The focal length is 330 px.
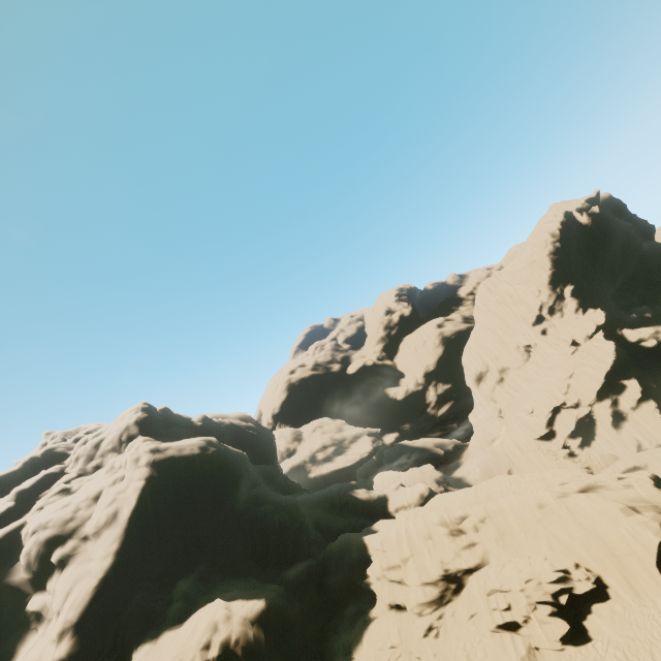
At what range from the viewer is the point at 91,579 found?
2631 centimetres

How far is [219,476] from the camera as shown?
3762cm

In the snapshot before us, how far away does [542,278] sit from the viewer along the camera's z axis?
2340 inches

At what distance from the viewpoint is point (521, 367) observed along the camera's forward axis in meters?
69.8

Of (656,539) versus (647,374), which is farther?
(647,374)

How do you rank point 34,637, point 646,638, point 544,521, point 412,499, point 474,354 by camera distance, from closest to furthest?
point 646,638 < point 544,521 < point 34,637 < point 412,499 < point 474,354

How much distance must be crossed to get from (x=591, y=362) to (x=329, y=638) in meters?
51.8

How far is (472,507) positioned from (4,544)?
44.7m

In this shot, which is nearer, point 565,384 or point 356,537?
point 356,537

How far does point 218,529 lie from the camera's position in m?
34.5

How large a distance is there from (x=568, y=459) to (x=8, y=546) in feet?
234

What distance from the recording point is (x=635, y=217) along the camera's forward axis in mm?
69188

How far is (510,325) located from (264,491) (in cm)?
6199

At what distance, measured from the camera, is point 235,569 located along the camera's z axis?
30.9 meters

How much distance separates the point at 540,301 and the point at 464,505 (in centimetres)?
4788

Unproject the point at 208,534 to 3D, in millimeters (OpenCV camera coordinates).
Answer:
(-12510, 20849, 33781)

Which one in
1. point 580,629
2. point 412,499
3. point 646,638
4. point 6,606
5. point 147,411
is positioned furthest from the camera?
point 147,411

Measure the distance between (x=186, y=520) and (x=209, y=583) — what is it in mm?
6485

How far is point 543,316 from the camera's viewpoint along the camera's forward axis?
6241 centimetres

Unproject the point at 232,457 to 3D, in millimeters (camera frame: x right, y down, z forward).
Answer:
(-12191, 15803, 41281)

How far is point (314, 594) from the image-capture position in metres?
28.7

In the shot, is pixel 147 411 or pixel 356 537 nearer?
pixel 356 537

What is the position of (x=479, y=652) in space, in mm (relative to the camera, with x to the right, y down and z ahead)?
(7719, 16640, 17094)
